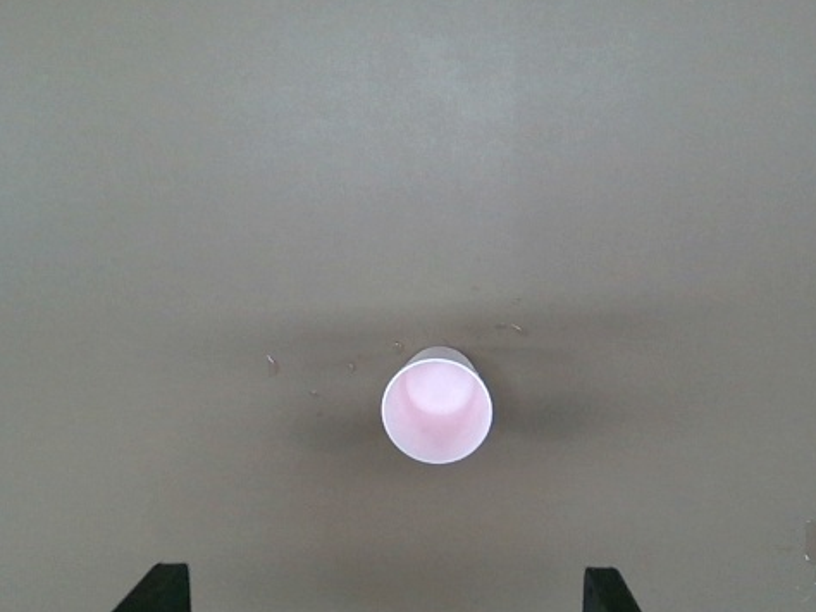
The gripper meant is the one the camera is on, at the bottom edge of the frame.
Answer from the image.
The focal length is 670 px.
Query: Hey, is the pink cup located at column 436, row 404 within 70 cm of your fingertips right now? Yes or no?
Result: Yes.
